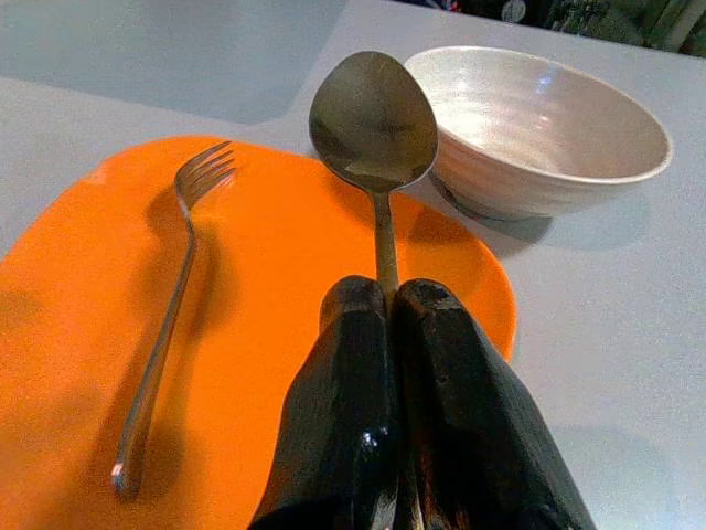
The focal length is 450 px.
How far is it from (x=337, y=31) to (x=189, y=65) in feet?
0.556

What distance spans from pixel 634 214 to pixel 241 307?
0.253 meters

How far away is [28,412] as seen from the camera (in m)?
0.150

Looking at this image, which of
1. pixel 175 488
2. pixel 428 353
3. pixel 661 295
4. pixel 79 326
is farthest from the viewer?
pixel 661 295

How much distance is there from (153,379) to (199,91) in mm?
239

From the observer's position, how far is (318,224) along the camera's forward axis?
23.3cm

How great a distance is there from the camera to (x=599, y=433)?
17.9 centimetres

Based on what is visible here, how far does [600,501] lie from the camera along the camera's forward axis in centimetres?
16.1

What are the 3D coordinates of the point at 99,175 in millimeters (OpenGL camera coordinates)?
(-129, 43, -225)

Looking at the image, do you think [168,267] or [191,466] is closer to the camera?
[191,466]

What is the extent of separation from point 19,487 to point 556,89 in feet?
1.080

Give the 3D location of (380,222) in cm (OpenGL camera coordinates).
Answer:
(0.8, 1.1, -13.2)

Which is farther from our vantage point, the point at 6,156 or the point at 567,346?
the point at 6,156

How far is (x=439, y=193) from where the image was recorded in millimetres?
272

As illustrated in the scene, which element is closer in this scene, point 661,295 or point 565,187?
point 565,187

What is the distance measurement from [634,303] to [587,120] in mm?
115

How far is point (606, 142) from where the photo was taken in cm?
25.5

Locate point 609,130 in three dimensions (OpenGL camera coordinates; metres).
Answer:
(0.149, 0.075, -0.258)

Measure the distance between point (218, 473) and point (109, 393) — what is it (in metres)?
0.050

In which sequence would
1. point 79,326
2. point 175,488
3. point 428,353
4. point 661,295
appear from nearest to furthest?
point 428,353, point 175,488, point 79,326, point 661,295

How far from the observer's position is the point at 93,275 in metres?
0.192

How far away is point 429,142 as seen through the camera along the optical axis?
5.57 inches

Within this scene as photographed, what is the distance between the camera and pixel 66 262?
0.192 m
